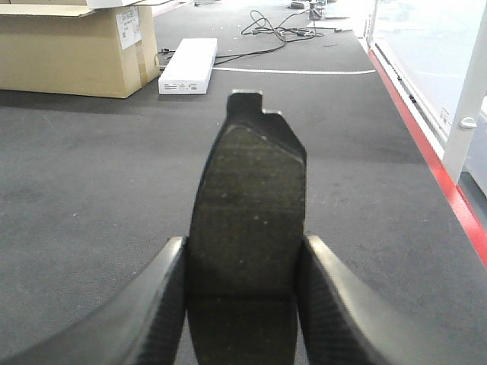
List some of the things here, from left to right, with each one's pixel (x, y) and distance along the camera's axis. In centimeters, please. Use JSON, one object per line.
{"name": "brown cardboard box", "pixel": [79, 50], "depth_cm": 100.8}
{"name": "white box", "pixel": [189, 71], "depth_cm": 112.6}
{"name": "black cable", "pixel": [265, 26], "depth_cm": 200.5}

